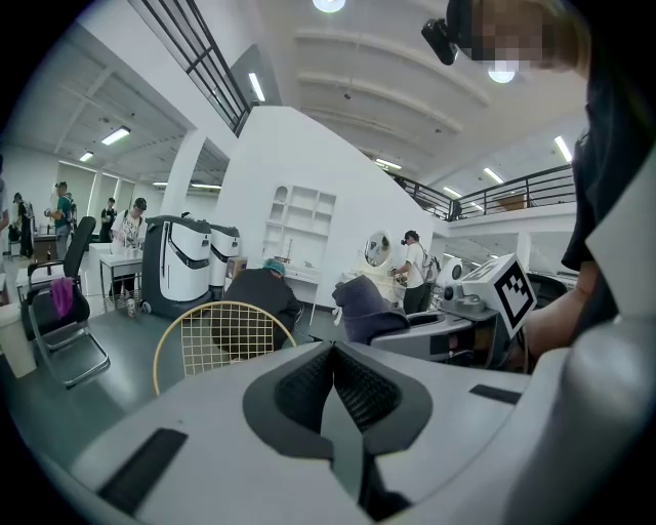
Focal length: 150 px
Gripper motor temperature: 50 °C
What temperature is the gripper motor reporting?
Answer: The gripper motor is reporting 50 °C.
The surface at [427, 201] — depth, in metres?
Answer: 4.24 meters.
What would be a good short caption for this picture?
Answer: Gripper's view of a busy indoor workspace
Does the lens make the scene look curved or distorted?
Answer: Yes, it is a wide fisheye-style view with dark, rounded corners and bending lines.
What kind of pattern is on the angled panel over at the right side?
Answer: It has a black and white pattern of blocky squares, like a printed visual marker.
